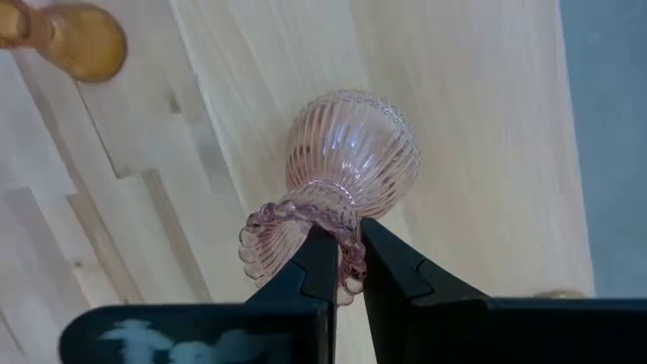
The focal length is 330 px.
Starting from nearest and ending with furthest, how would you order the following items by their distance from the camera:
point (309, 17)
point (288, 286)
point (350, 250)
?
point (288, 286), point (350, 250), point (309, 17)

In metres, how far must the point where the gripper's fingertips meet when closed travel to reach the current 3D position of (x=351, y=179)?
0.03

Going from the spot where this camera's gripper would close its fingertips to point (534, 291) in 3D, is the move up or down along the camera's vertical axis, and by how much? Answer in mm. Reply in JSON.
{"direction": "down", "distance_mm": 52}

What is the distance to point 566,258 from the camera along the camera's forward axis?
200 mm

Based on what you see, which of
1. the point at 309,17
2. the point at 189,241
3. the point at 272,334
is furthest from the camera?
the point at 189,241

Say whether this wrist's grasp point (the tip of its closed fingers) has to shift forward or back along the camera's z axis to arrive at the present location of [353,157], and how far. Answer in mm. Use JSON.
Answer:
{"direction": "forward", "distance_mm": 22}

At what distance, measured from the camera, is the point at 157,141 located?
1.063ft

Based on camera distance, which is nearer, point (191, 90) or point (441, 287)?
point (441, 287)

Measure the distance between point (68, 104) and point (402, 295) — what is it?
373 mm

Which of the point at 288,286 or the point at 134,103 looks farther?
the point at 134,103

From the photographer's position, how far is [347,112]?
0.478ft

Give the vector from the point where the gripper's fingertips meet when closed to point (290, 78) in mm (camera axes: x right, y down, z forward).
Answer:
(-27, -73, 67)

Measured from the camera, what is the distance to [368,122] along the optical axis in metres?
0.14

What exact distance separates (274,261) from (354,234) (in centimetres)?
3.7

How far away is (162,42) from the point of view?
0.31 metres

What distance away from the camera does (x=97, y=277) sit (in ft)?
1.15

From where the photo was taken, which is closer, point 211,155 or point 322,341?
point 322,341

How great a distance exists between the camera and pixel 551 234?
19.7 cm

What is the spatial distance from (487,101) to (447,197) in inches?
2.25

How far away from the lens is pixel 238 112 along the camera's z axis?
7.04 inches

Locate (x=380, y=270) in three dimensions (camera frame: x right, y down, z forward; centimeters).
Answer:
(1.4, 2.1, 7.6)

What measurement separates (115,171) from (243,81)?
0.753ft

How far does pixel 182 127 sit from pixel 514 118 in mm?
282

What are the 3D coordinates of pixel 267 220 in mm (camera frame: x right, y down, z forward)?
(-18, 14, 112)

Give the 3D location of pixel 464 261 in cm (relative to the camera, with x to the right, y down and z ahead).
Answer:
(8.7, 5.0, 19.9)

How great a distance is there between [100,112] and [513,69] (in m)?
0.35

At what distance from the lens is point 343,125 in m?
0.14
